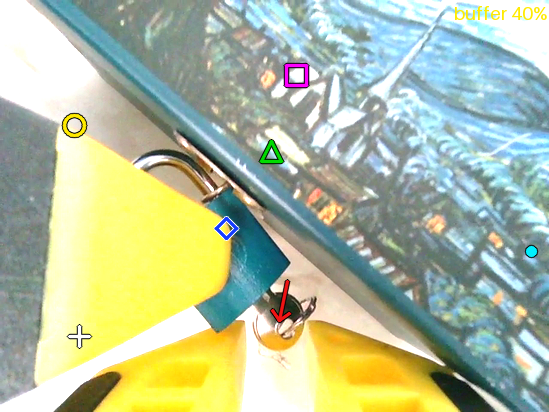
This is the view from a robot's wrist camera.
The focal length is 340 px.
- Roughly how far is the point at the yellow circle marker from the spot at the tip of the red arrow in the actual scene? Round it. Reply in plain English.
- Straight-line distance, the point at the yellow circle marker to the spot at the tip of the red arrow: 11 centimeters.
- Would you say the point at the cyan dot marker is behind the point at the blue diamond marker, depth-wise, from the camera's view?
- No
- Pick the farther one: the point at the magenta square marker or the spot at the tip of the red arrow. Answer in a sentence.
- In this photo, of the point at the magenta square marker and the spot at the tip of the red arrow, the more distant one is the spot at the tip of the red arrow.
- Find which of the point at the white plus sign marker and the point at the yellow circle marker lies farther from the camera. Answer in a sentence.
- Between the point at the yellow circle marker and the point at the white plus sign marker, the one that lies farther from the camera is the point at the yellow circle marker.
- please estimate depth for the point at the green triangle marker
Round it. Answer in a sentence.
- The estimated depth of the point at the green triangle marker from the camera is 5 centimeters.
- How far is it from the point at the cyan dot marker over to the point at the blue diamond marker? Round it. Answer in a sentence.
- Taking depth into account, the point at the cyan dot marker and the point at the blue diamond marker are 5 centimeters apart.
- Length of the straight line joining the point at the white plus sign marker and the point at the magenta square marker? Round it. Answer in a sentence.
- The distance separating the point at the white plus sign marker and the point at the magenta square marker is roughly 5 centimeters.
